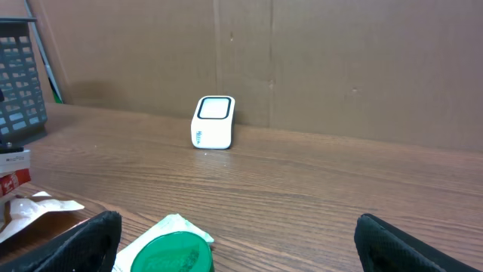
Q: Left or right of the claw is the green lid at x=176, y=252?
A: I'd say left.
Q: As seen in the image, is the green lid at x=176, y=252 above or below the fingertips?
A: In the image, the green lid at x=176, y=252 is below the fingertips.
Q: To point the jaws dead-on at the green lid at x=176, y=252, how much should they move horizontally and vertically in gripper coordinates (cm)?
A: Aligning the claw with the green lid at x=176, y=252 in the end effector's frame takes 5 centimetres left and 11 centimetres down.
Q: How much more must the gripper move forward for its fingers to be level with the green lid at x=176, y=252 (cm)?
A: 8 centimetres from the fingertips.
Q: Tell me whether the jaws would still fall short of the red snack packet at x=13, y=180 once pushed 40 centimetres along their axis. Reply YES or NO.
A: NO
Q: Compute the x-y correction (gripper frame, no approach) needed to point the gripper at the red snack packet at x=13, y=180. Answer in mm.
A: The gripper should go 292 millimetres left and 112 millimetres down.
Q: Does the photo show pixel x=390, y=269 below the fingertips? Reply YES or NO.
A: YES.
